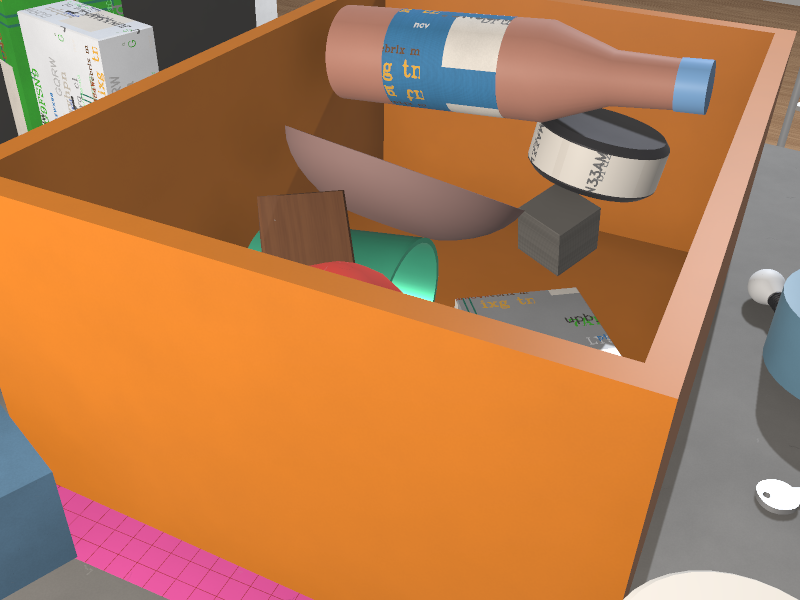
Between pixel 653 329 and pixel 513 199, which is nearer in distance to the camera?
pixel 653 329

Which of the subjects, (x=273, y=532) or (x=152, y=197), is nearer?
(x=273, y=532)

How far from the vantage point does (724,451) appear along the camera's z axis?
0.464 meters

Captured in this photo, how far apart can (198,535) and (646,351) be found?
0.969 feet

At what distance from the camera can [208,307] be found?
1.015 feet

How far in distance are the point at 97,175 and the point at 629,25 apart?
1.195ft

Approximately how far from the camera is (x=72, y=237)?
32.4cm

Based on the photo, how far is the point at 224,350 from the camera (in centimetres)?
31.8

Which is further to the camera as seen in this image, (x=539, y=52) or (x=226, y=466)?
(x=539, y=52)

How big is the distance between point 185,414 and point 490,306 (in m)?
0.226

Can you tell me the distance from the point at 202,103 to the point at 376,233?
0.398 feet

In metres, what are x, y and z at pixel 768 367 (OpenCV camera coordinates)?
(0.229, 0.042, 0.523)

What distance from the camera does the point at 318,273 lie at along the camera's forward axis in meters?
0.289

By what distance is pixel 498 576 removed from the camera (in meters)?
0.314

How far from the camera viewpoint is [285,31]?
20.79 inches

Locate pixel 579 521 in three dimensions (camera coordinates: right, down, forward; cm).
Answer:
(6.0, 7.4, 28.1)

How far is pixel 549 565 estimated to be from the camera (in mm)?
299

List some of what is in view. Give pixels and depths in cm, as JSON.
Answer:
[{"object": "bowl", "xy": [397, 192], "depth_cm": 43.9}, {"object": "bottle", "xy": [501, 66], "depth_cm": 48.9}]
